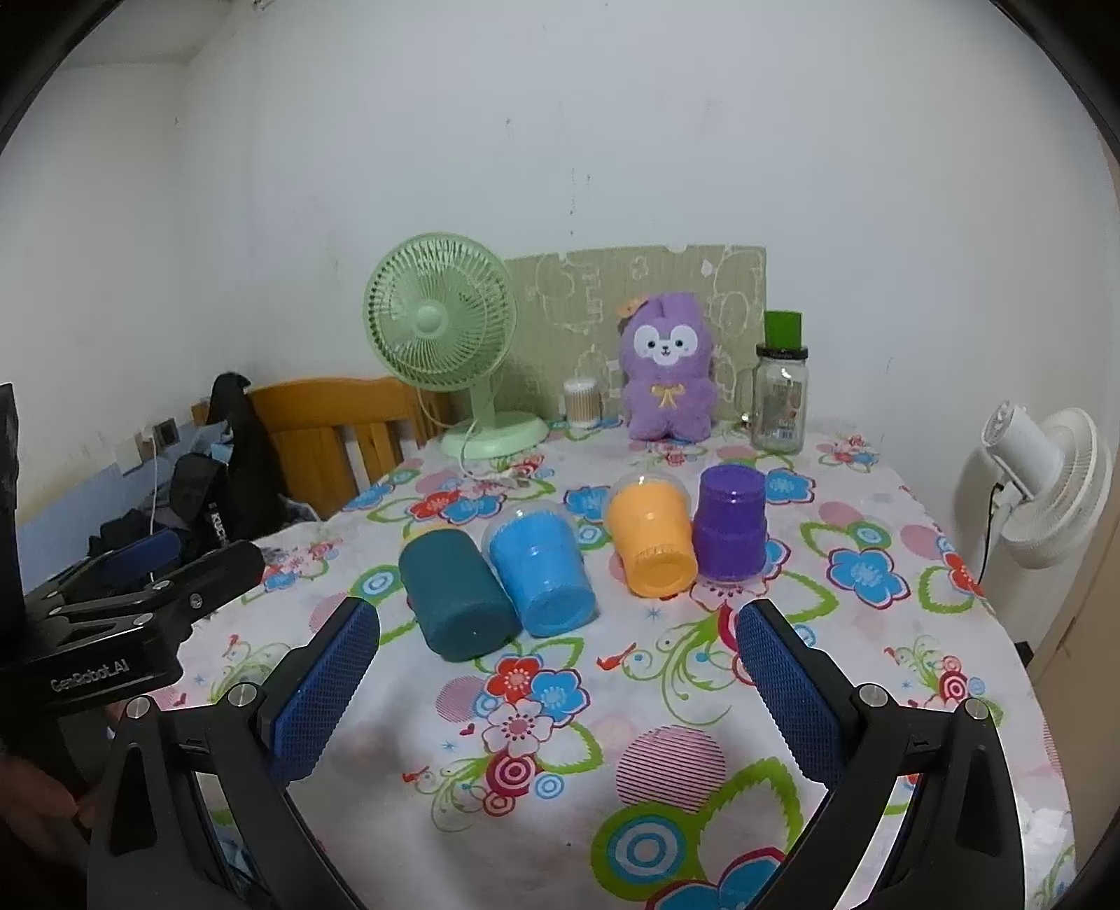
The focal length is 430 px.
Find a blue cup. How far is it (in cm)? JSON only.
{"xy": [543, 575], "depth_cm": 27.6}
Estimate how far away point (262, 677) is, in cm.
25.5
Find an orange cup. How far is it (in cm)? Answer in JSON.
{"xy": [652, 536], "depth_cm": 30.2}
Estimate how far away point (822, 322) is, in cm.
55.3
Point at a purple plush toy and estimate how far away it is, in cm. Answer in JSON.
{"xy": [669, 372], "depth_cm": 56.5}
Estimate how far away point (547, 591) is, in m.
0.27
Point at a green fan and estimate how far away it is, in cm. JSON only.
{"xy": [449, 337], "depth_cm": 51.3}
